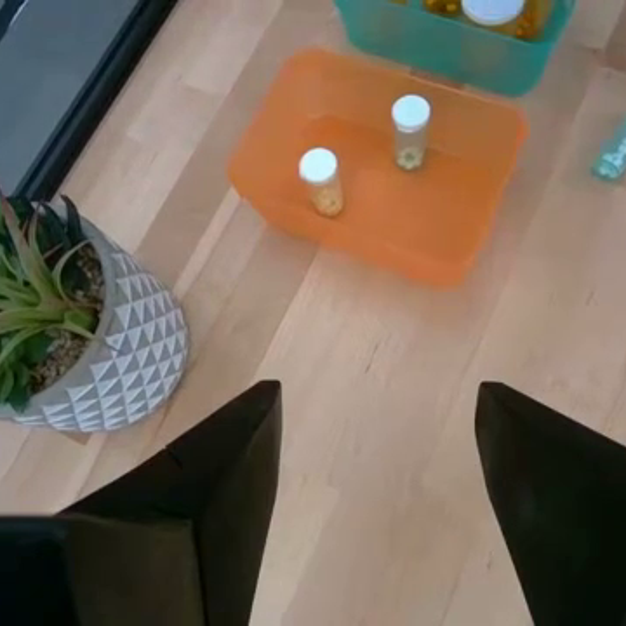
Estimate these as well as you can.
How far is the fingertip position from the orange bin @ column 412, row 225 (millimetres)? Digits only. 348
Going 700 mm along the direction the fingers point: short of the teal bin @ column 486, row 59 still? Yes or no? no
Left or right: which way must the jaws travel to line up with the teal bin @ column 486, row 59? right
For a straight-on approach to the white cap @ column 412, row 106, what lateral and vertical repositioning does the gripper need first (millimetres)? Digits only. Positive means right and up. 50, 60
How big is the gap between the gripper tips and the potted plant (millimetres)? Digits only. 246
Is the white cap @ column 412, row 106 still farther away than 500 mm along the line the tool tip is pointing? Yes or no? no
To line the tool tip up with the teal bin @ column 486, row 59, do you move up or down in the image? up
